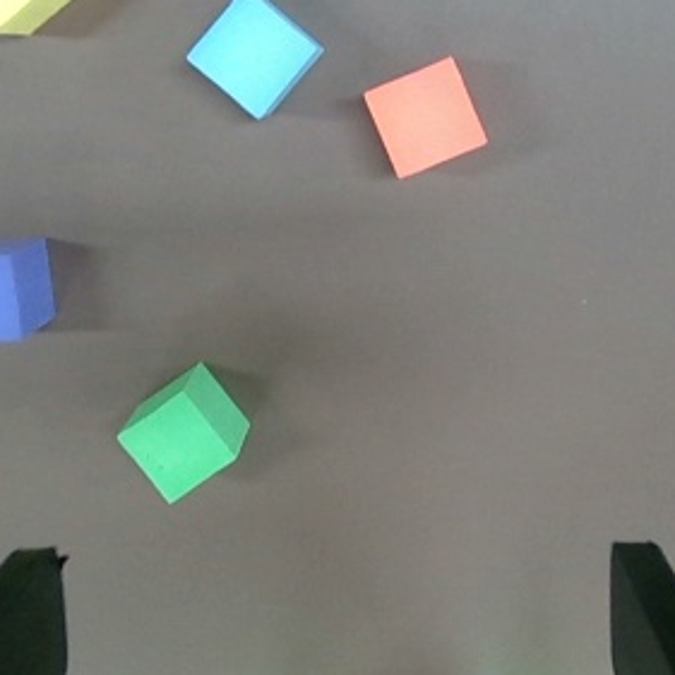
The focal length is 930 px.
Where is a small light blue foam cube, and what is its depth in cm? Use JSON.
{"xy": [253, 51], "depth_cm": 59.1}
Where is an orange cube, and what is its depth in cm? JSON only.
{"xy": [428, 123], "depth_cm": 60.0}
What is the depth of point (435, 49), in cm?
64.7
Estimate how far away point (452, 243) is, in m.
0.672
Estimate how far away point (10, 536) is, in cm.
72.2
